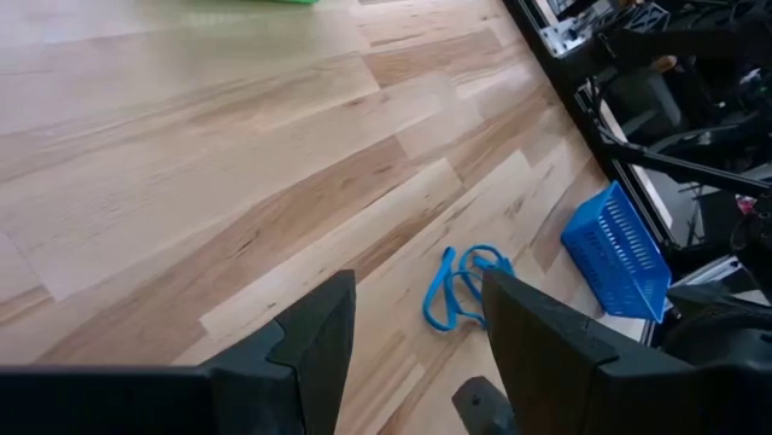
Q1. how far ahead along the gripper direction is the blue basket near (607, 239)
[cm]
A1. approximately 32.2 cm

Q2. How far should the hand move laterally to line up with the blue basket? [cm]
A2. right by 24.3 cm

